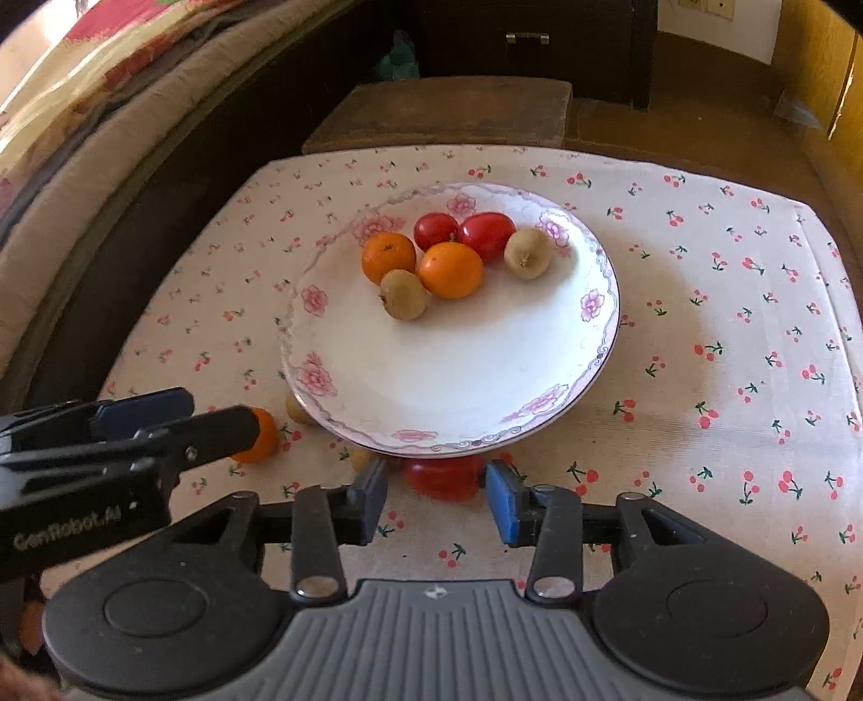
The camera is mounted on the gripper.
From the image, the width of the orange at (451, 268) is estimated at 3.5 cm.
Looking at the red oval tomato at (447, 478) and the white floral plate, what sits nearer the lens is the red oval tomato.
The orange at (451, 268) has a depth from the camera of 21.5 cm.
